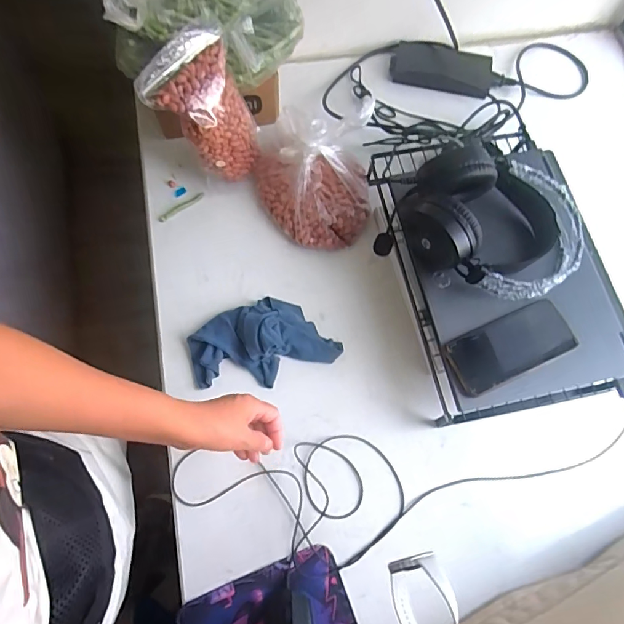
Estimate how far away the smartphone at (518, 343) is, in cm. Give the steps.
Edges: (451, 374), (563, 319)
Physical size across the view ~ 16.1 cm
Size in pixels = sqrt((563 - 451)**2 + (374 - 319)**2) = 125 px
Focal length ~ 440 px
Distance from the camera = focal length * physical size / size in pixels = 440 * 16.1 / 125 = 56.7 cm
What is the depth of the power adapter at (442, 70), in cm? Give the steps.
Edges: (390, 59), (493, 78)
Physical size across the view ~ 20.0 cm
Size in pixels = sqrt((493 - 390)**2 + (78 - 59)**2) = 105 px
Distance from the camera = focal length * physical size / size in pixels = 440 * 20.0 / 105 = 83.8 cm
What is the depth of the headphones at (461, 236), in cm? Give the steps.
Edges: (370, 181), (582, 255)
Physical size across the view ~ 30.1 cm
Size in pixels = sqrt((582 - 370)**2 + (255 - 181)**2) = 225 px
Distance from the camera = focal length * physical size / size in pixels = 440 * 30.1 / 225 = 58.9 cm
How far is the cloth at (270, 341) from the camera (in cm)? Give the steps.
Edges: (199, 388), (338, 341)
Physical size across the view ~ 21.5 cm
Size in pixels = sqrt((338 - 199)**2 + (388 - 341)**2) = 147 px
Distance from the camera = focal length * physical size / size in pixels = 440 * 21.5 / 147 = 64.4 cm
